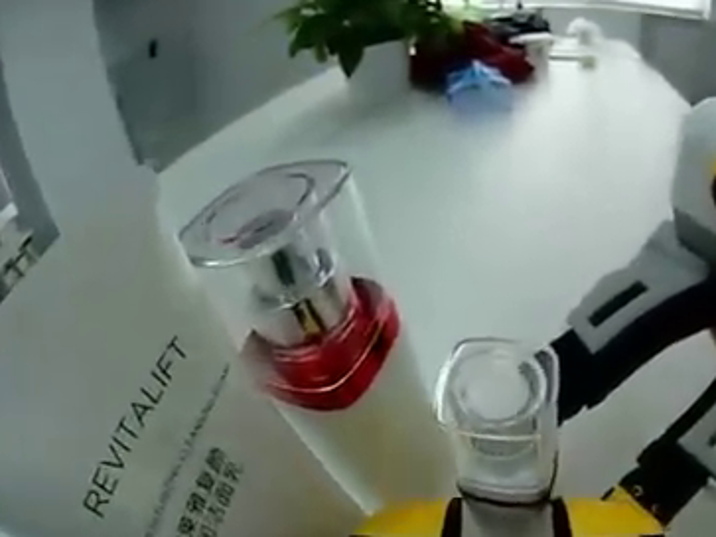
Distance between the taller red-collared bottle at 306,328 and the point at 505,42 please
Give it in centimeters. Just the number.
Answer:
109.3
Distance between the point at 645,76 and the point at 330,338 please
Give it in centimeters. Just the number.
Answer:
100.2
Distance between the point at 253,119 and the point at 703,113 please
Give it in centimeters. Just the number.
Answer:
116.2
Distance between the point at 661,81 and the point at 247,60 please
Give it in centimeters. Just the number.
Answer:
231.6
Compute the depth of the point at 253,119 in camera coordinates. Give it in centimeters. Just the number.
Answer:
110.8
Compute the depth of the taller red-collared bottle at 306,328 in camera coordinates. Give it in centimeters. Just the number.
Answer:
9.7
